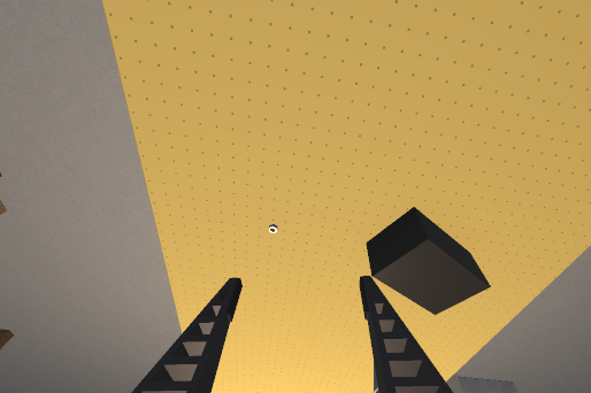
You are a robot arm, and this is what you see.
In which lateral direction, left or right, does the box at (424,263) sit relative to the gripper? right
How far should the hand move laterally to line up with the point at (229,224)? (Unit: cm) 9.9 to the left
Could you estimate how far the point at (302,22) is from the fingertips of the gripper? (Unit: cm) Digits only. 19.0
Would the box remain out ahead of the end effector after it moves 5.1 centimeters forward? yes
